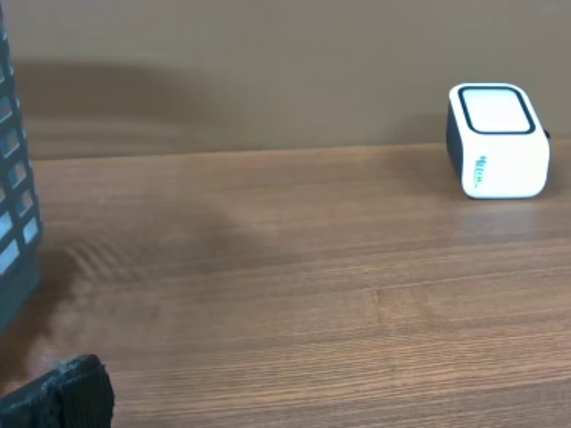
Q1. Give an estimate of the distance between the scanner at (497, 140) and the surface at (82, 344). [centimeters]
A1. 39.9 cm.

Q2. I want to know how far the surface at (554, 105) is from the surface at (145, 419). [centimeters]
A2. 58.9 cm.

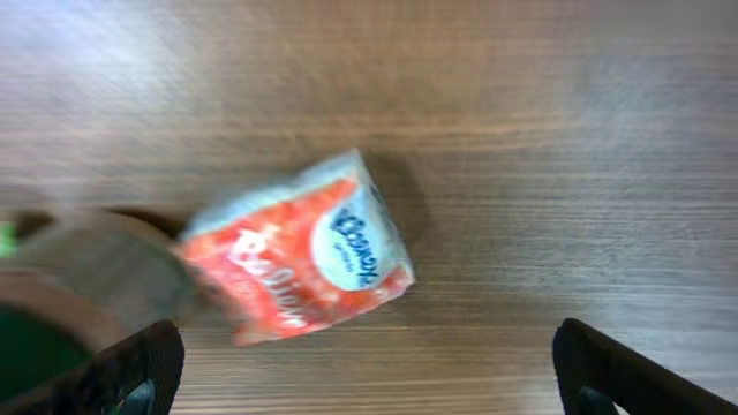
Q3. Give an estimate of the distance between the counter at (520, 137) and the surface at (501, 122). [centimeters]
A3. 1.0 cm.

Q4. I want to know how far the surface at (337, 366) is from the surface at (514, 283). [centimeters]
A4. 9.4 cm.

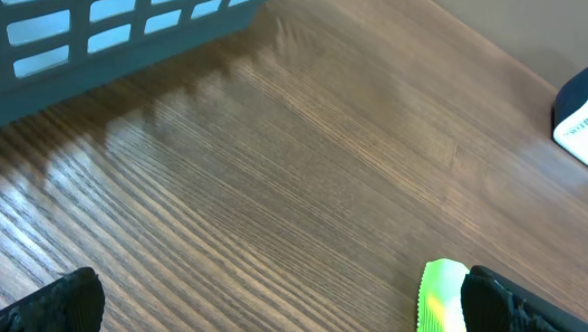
Q5. Give an estimate of the distance between the basket wall at (94, 24) and the surface at (55, 57). [centimeters]
A5. 2.6 cm.

Q6. I want to know how far the surface at (191, 302) is from the surface at (451, 262). [centimeters]
A6. 18.5 cm.

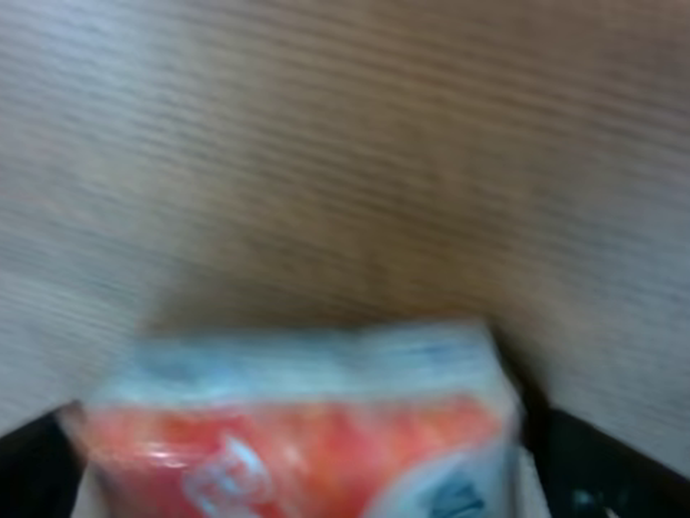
Q7. Give an estimate of the distance between the surface at (327, 384) and the packet at (296, 433). [centimeters]
A7. 1.0 cm.

Q8. I want to know how far the surface at (601, 445) is from the surface at (117, 337). [centimeters]
A8. 9.6 cm.

